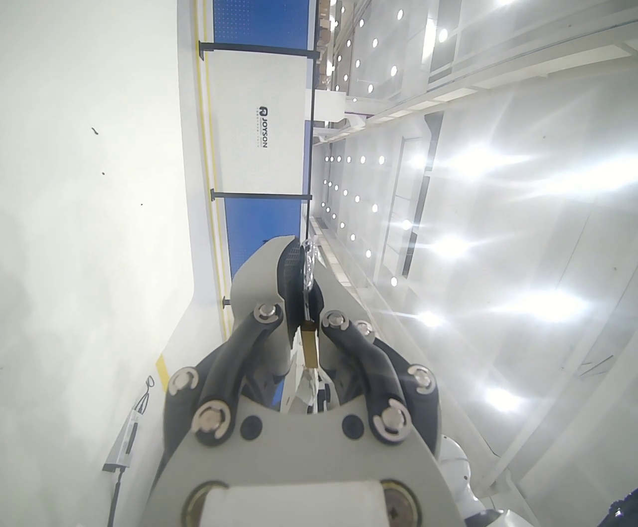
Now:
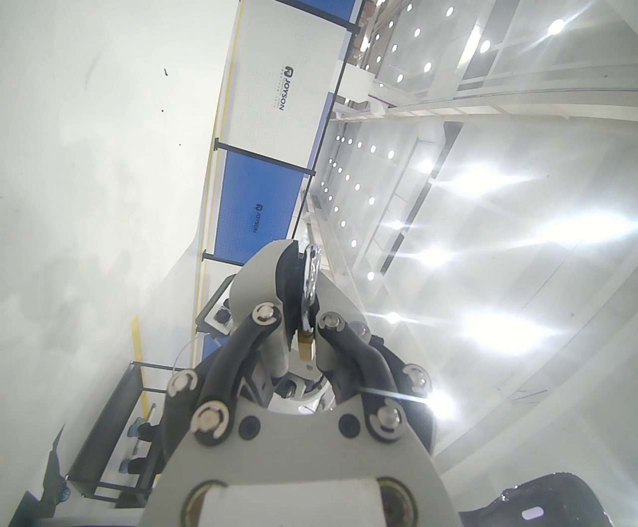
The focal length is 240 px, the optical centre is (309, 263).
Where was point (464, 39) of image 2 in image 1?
[421, 35]
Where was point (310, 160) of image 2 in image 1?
[304, 186]
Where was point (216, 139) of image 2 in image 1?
[212, 190]
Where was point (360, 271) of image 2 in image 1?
[382, 279]
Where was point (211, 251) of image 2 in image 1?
[228, 296]
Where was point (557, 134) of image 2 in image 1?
[540, 94]
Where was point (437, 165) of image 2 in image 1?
[429, 157]
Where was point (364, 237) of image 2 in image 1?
[377, 245]
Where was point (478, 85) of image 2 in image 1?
[447, 72]
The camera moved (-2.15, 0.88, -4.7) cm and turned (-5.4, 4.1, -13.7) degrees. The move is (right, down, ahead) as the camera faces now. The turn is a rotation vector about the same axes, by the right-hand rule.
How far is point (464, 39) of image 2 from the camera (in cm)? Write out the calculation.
In image 1: (421, 35)
Lens distortion: too large to triangulate
Estimated depth ≈ 379.8 cm
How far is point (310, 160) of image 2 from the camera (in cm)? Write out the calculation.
In image 1: (304, 186)
Lens distortion: small
Corrected for the turn = (304, 186) rotated by (5.4, -4.1, 13.7) degrees = (308, 159)
Parallax in x = 308 - 310 = -2 px, too small to triangulate
Estimated depth ≈ 290.2 cm
